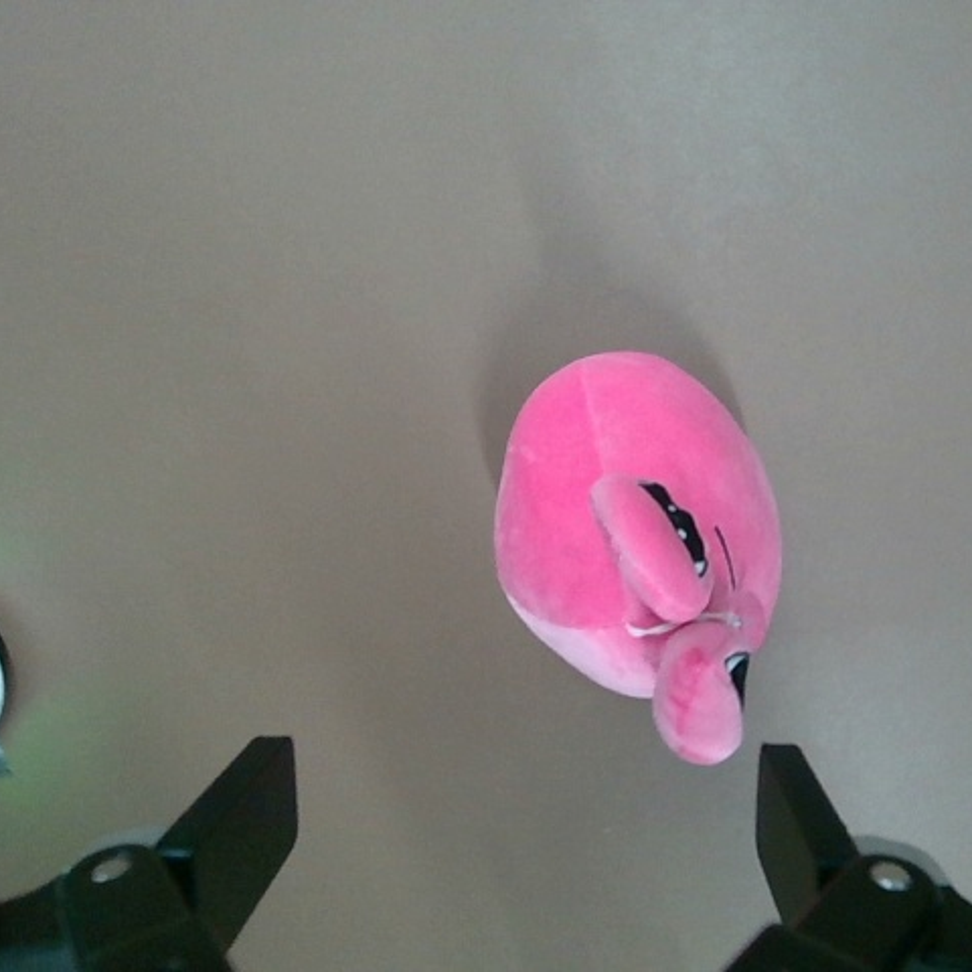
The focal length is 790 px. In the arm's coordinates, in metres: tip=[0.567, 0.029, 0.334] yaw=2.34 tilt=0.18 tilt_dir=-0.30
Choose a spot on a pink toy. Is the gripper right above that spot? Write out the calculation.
Pink toy: at (630, 525)
Spot straight below the gripper: (617, 566)
Gap right in the image ≈ 0.009 m
Gap up in the image ≈ 0.027 m
Image right, in the arm's axes = (cos(yaw), sin(yaw)) = (cos(2.34), sin(2.34)) = (-0.696, 0.718)
Image up, in the arm's axes = (-sin(yaw), cos(yaw)) = (-0.718, -0.696)
Move = gap right × image right + gap up × image up = 0.009 × (-0.696, 0.718) + 0.027 × (-0.718, -0.696) = (-0.026, -0.012) m
New position = tip + move = (0.567, 0.029) + (-0.026, -0.012) = (0.541, 0.017) m
Distance to move = √((-0.026)² + (-0.012)²) = 0.029 m
Lined up (within 0.02 m)? 0.029 ≥ 0.02, so no
